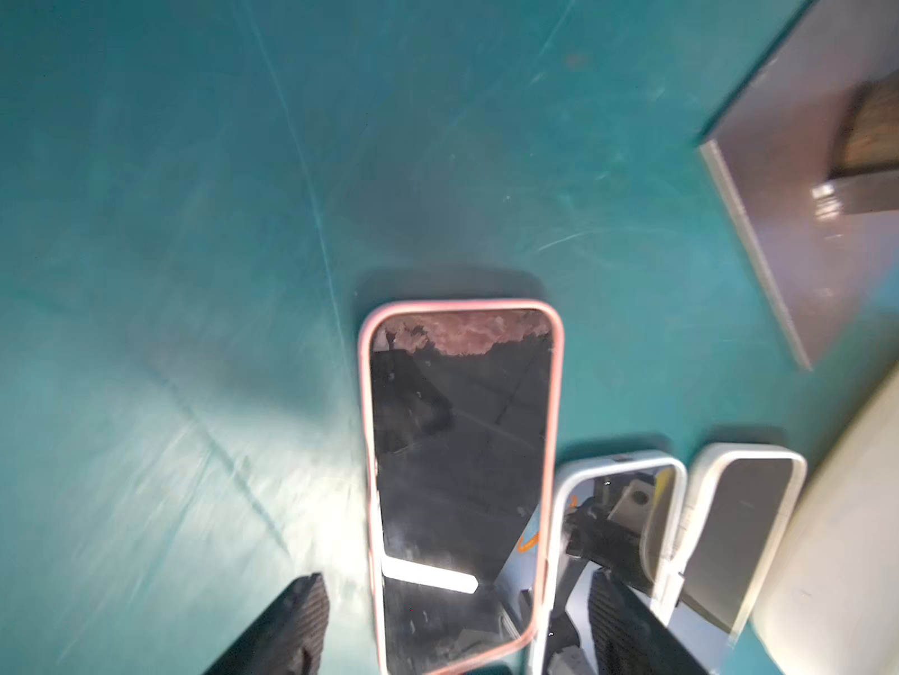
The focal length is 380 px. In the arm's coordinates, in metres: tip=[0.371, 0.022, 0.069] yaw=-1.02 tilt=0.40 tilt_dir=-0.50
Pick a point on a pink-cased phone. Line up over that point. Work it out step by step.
Pink-cased phone: at (458, 468)
Going straight down, the gripper lands at: (411, 468)
Error right in the picture ~ 0.018 m
Error up in the picture ~ -0.004 m
Picture right, in the arm's axes = (cos(yaw), sin(yaw)) = (cos(-1.02), sin(-1.02)) = (0.523, -0.852)
Picture up, in the arm's axes = (-sin(yaw), cos(yaw)) = (0.852, 0.523)
Move = error right * picture right + error up * picture up = 0.018 * (0.523, -0.852) + (-0.004) * (0.852, 0.523) = (0.006, -0.017) m
Target = tip + move = (0.371, 0.022) + (0.006, -0.017) = (0.377, 0.005) m
Length of the move = sqrt(0.006**2 + (-0.017)**2) = 0.018 m
Already lined up (within 0.02 m)? 0.018 < 0.02, so yes
